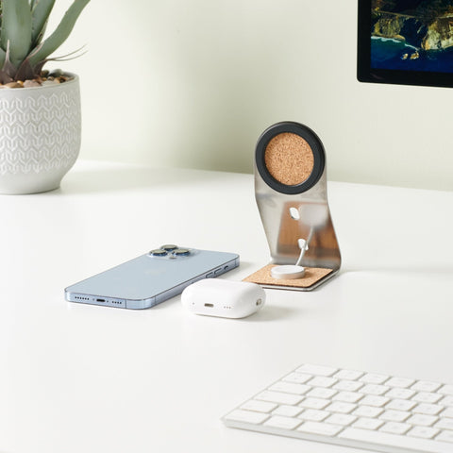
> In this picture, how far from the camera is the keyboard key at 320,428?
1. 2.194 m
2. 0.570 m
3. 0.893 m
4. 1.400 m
3.
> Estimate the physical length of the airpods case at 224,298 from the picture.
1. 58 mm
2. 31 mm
1.
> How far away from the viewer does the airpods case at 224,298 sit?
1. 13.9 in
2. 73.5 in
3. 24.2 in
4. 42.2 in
4.
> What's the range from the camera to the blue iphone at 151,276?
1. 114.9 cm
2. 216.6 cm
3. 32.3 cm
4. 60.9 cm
1.
